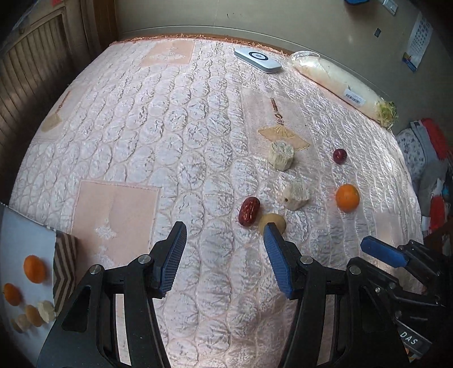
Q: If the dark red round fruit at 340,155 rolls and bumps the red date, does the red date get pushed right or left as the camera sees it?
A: left
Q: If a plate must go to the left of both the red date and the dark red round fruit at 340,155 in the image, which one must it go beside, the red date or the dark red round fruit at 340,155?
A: the red date
